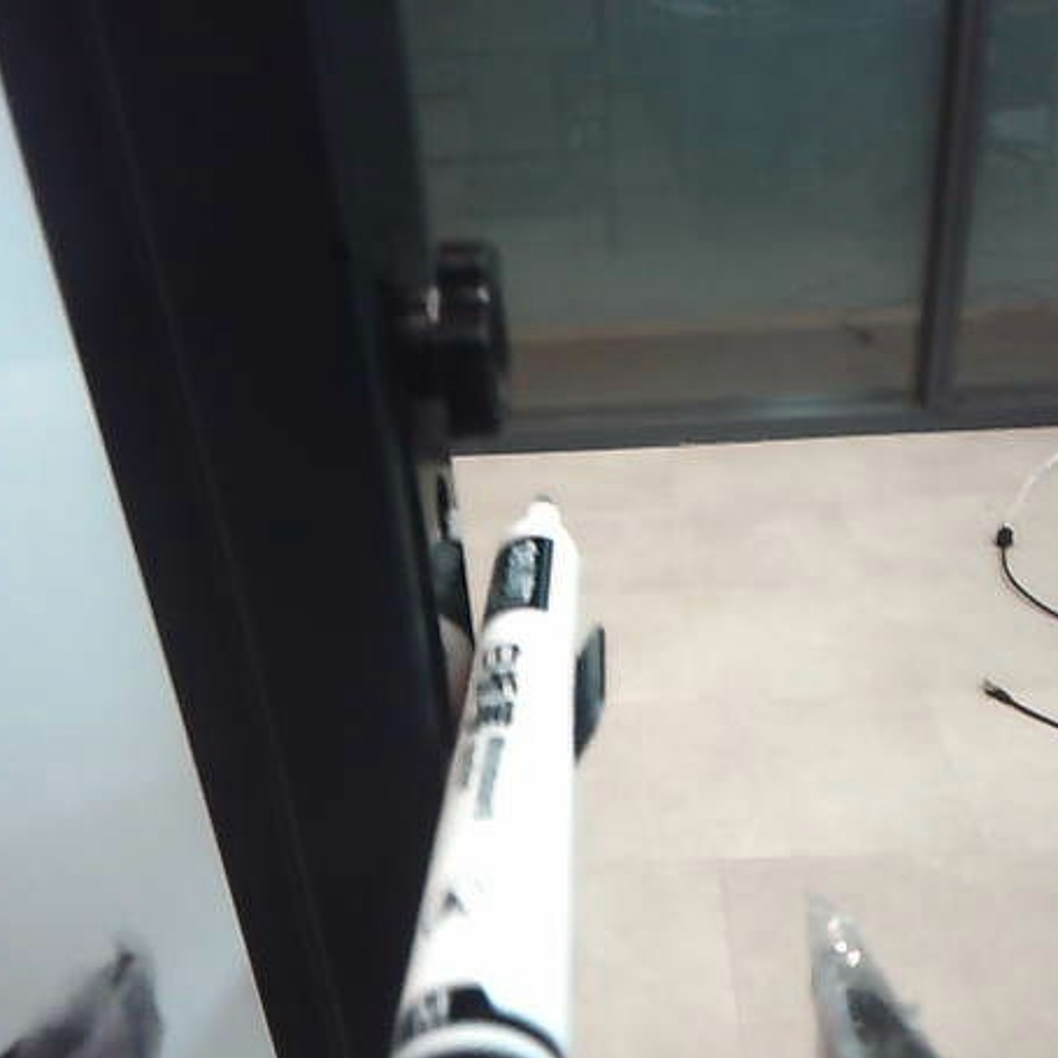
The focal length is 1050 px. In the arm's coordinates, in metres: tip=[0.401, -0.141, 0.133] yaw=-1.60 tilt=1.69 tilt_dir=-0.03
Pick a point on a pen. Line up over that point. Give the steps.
Pen: at (515, 794)
Spot straight below the gripper: (481, 966)
Error right in the image: about 0.001 m
Error up in the image: about 0.023 m
Image right, in the arm's axes = (cos(yaw), sin(yaw)) = (cos(-1.60), sin(-1.60)) = (-0.029, -1.000)
Image up, in the arm's axes = (-sin(yaw), cos(yaw)) = (1.000, -0.029)
Move = error right * image right + error up * image up = 0.001 * (-0.029, -1.000) + 0.023 * (1.000, -0.029) = (0.023, -0.002) m
Goal = tip + move = (0.401, -0.141) + (0.023, -0.002) = (0.424, -0.143) m
Length of the move = sqrt(0.023^2 + (-0.002)^2) = 0.023 m
Already lined up (within 0.02 m)? 0.023 >= 0.02, so no
